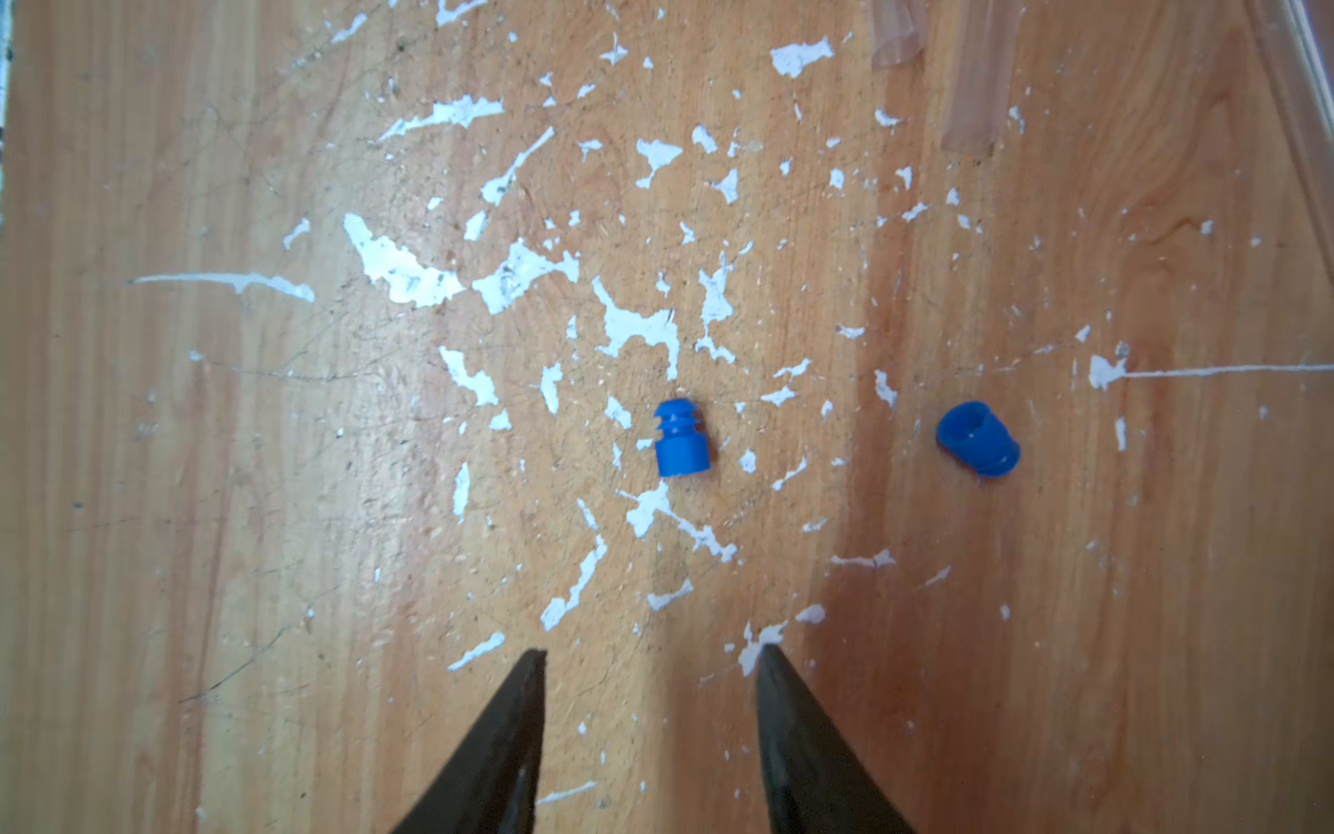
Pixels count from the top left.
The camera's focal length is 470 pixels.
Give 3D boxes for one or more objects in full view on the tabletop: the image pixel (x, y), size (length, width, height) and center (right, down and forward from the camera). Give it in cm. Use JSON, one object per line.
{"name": "blue plastic cap", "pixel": [971, 431], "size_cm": [2.1, 1.6, 1.5], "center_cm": [9.8, 0.8, 15.1]}

